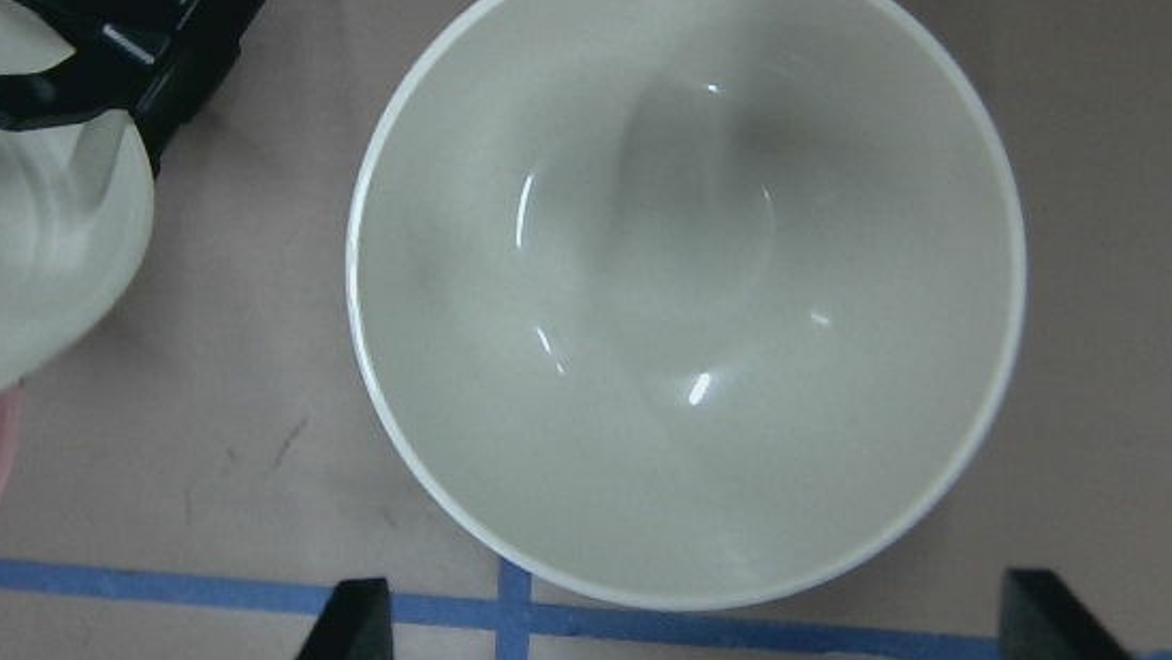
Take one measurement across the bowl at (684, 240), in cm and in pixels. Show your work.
Actual size ≈ 15.2 cm
Opposite edges: (346, 271), (1023, 271)
Apparent size = 1023 - 346 = 677 px
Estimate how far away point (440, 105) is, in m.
0.227
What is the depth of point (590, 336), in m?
0.287
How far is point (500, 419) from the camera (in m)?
0.259
